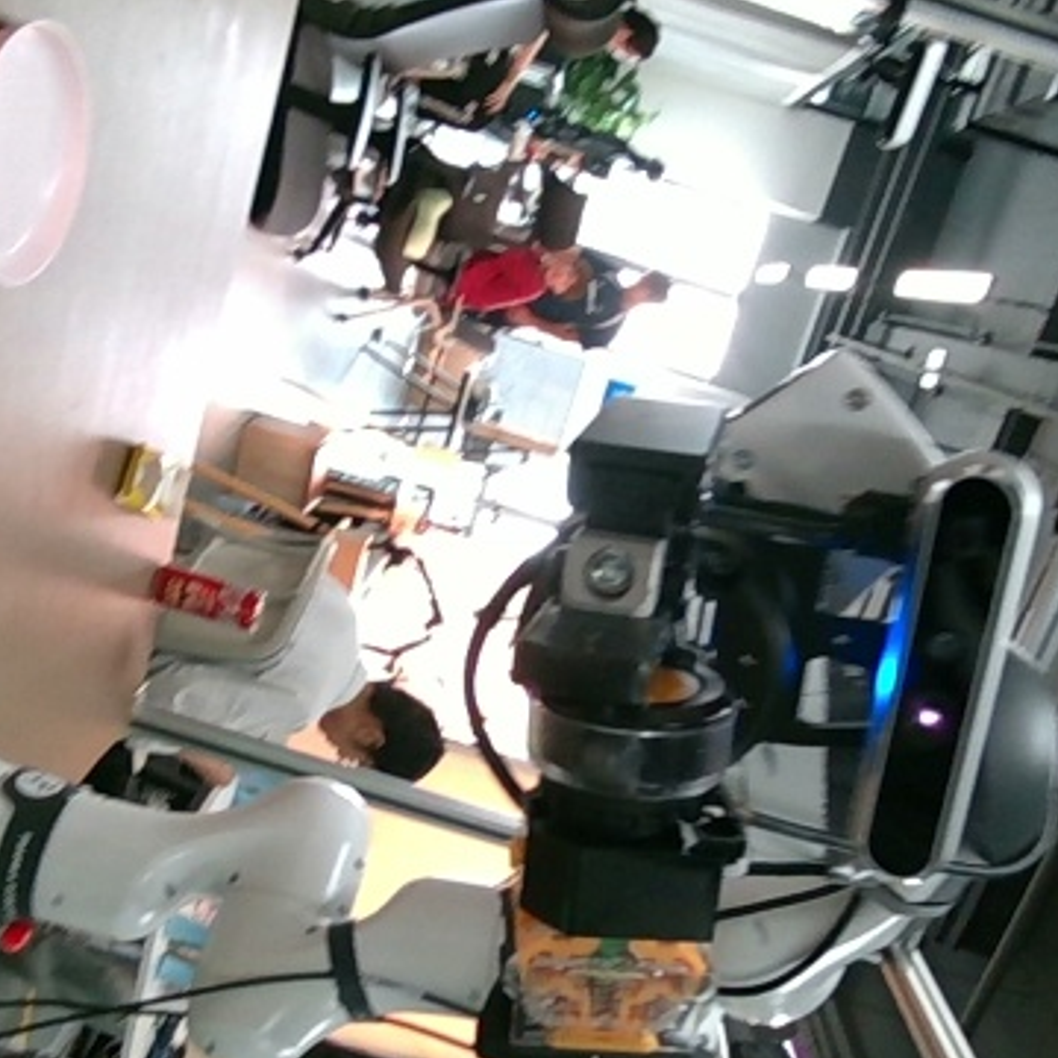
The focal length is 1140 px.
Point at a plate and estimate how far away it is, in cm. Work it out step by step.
Position in the image: (22, 110)
Edges: (8, 283), (24, 25)
Span in pixels = sqrt((24 - 8)^2 + (283 - 25)^2) = 258 px
True span: about 17.8 cm
Depth = focal length * true span / span in pixels = 1140 * 17.8 / 258 = 78.7 cm
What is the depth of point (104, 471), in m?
1.232
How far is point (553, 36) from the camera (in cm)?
287.2
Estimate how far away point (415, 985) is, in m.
0.882
